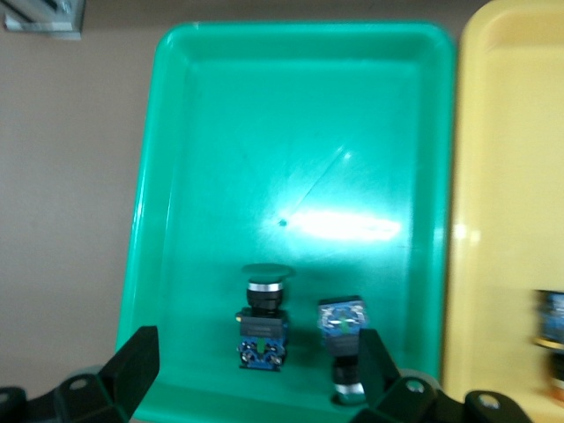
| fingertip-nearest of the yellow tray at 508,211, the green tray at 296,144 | the green tray |
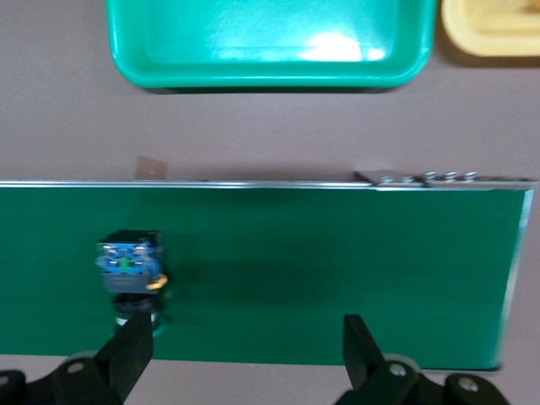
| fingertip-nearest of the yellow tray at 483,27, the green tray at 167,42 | the green tray |
